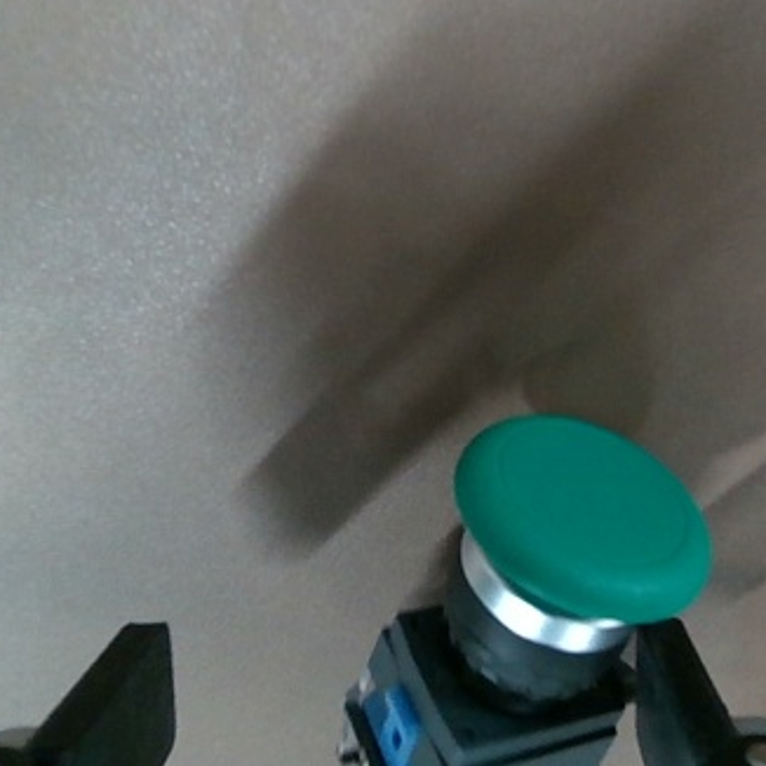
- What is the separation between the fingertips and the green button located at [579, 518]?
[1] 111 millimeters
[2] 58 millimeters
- [2]
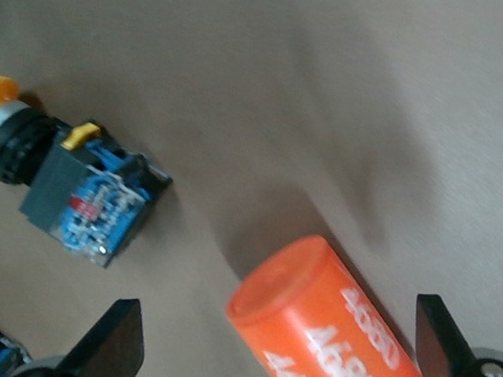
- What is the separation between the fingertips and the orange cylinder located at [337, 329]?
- 21 millimeters
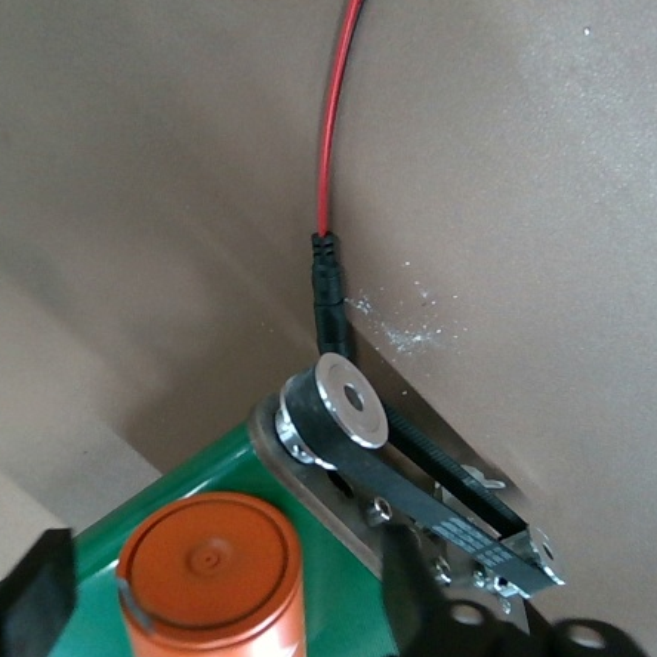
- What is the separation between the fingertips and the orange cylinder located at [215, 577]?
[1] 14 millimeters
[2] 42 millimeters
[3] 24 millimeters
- [1]
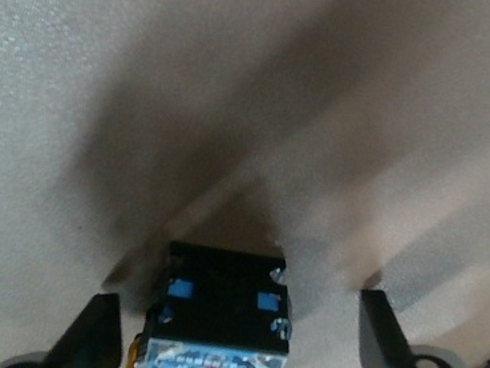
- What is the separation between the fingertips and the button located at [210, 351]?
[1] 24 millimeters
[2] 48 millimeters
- [2]
